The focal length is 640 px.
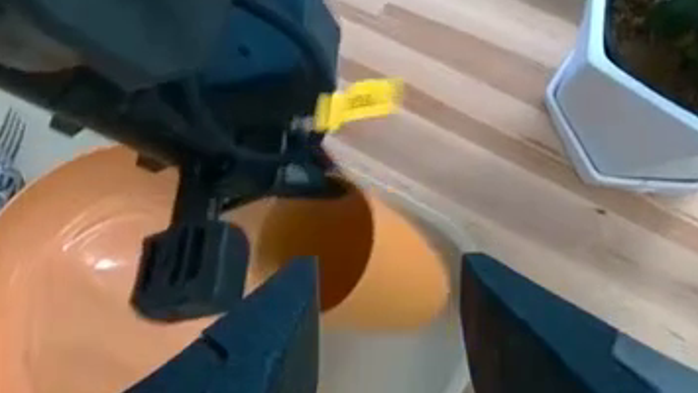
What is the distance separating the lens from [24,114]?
0.487 m

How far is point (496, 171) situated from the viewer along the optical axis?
446 millimetres

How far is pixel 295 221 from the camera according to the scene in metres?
0.355

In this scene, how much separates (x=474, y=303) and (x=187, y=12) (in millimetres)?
119

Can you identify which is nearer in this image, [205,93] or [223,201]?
[205,93]

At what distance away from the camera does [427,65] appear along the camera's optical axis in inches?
18.50

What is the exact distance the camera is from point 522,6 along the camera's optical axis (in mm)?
474

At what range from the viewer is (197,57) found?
0.177 metres

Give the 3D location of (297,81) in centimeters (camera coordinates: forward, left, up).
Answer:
(24.5, 2.0, 4.4)

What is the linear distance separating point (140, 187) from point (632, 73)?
32.5cm

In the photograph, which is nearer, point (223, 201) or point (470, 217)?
point (223, 201)

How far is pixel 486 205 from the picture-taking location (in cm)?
44.2

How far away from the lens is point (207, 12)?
0.585 ft

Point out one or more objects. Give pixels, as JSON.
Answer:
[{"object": "cup", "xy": [364, 264]}]

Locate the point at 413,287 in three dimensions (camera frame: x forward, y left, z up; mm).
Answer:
(345, -34, -48)

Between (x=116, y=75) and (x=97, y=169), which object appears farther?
(x=97, y=169)

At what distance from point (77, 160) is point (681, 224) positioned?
412 mm

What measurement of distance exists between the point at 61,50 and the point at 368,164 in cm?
31.2
